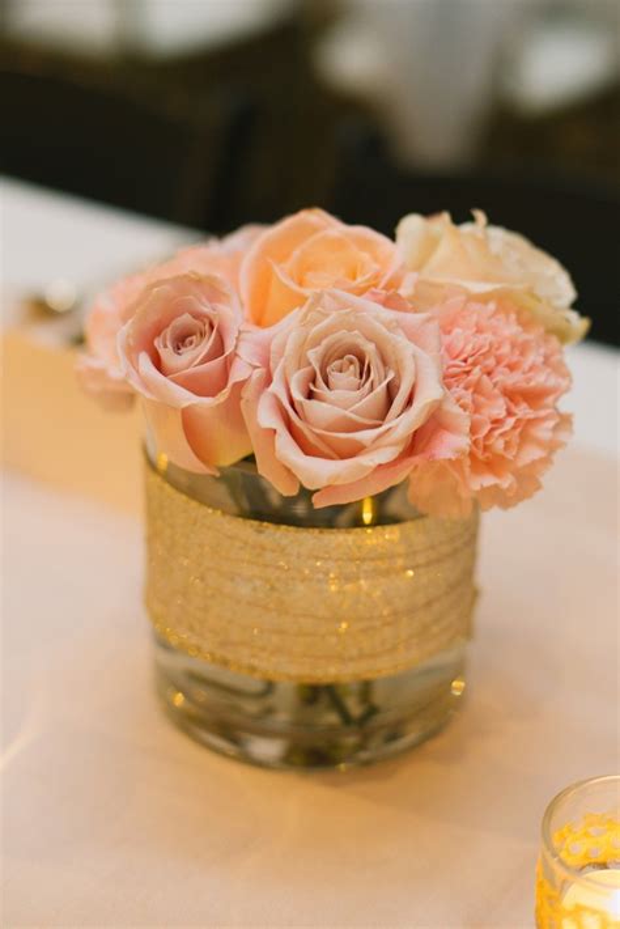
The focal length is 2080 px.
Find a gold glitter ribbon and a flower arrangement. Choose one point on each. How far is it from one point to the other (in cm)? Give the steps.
Gold glitter ribbon: at (306, 590), depth ≈ 75.3 cm
Flower arrangement: at (351, 359), depth ≈ 69.9 cm
Difference in the image plane ≈ 8.2 cm
Depth difference = 75.3 - 69.9 = 5.4 cm
Straight-line distance = √(difference in the image plane² + depth difference²) = √(8.2² + 5.4²) = 9.8 cm
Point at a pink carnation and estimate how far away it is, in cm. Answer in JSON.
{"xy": [496, 408], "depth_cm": 71.2}
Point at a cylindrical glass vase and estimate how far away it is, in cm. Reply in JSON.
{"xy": [304, 616], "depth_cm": 75.8}
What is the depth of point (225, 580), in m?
0.76
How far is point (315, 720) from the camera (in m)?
0.79
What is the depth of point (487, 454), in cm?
71.2
